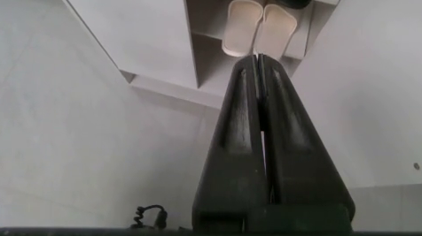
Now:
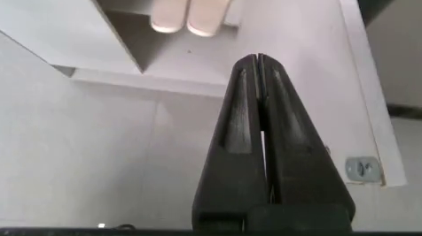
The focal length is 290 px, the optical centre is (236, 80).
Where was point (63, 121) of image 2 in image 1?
[116, 121]
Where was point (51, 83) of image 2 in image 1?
[110, 86]
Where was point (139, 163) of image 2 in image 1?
[179, 170]
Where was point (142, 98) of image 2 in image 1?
[189, 110]
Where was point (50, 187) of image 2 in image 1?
[97, 180]
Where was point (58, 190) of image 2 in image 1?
[103, 184]
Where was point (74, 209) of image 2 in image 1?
[114, 203]
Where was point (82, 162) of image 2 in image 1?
[128, 161]
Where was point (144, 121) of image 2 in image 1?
[188, 132]
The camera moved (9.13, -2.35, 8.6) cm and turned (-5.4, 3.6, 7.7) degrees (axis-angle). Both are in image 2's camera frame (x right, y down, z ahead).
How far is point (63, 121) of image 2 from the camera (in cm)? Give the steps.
Same point in image 1: (116, 121)
Lens distortion: small
With the camera's turn undone = (116, 121) rotated by (5.4, -3.6, -7.7) degrees = (101, 111)
Shift in x = 101 - 63 = 38 px
Pixels from centre = 101 - 236 = -135 px
Depth = (focal length × move right - pixels from centre × move ahead) / shift = (290 × 9.13 - (-135) × 8.6) / 38 = (2647.7 - (-1161)) / 38 = 3808.7 / 38 = 100.2 cm
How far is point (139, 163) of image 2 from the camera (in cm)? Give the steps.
Same point in image 1: (179, 170)
Lens distortion: small
With the camera's turn undone = (179, 170) rotated by (5.4, -3.6, -7.7) degrees = (172, 150)
Shift in x = 172 - 139 = 33 px
Pixels from centre = 172 - 236 = -64 px
Depth = (focal length × move right - pixels from centre × move ahead) / shift = (290 × 9.13 - (-64) × 8.6) / 33 = (2647.7 - (-550.4)) / 33 = 3198.1 / 33 = 96.9 cm
